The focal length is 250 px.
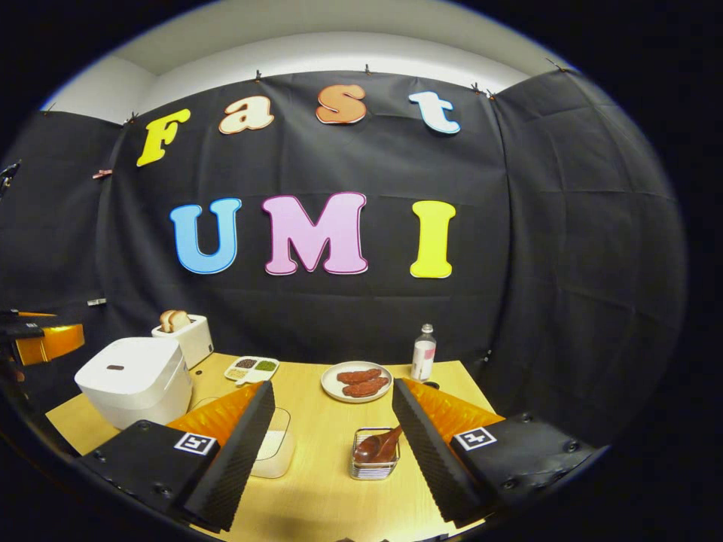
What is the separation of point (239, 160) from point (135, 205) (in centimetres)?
52.9

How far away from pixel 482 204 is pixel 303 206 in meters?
0.679

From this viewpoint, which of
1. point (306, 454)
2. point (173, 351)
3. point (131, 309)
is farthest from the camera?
point (131, 309)

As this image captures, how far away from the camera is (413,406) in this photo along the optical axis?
102 millimetres

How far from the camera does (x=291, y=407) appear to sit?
1.665 feet

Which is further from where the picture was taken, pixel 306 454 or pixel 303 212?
pixel 303 212

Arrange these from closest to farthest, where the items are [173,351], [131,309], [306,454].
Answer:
[306,454]
[173,351]
[131,309]

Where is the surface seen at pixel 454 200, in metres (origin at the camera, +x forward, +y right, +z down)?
(0.828, 0.355, -0.297)

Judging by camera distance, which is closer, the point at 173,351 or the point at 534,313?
the point at 173,351

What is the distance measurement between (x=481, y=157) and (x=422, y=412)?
1.059 meters

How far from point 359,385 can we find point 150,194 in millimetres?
1154

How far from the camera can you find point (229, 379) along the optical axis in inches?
23.57

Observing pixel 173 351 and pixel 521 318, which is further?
pixel 521 318

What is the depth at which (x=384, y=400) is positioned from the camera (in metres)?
0.552

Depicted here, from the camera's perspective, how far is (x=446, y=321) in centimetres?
87.9

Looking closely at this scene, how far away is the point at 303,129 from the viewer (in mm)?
749

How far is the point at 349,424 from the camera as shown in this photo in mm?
452

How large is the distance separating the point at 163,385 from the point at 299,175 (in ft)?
2.685

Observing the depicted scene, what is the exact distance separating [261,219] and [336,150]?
394 millimetres

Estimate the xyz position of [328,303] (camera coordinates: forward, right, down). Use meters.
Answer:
(0.837, -0.114, 0.131)

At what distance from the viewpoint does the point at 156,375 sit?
297 millimetres

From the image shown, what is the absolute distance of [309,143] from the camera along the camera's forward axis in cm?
76.0

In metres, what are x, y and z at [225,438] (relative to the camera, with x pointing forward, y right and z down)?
(0.064, -0.053, 0.079)
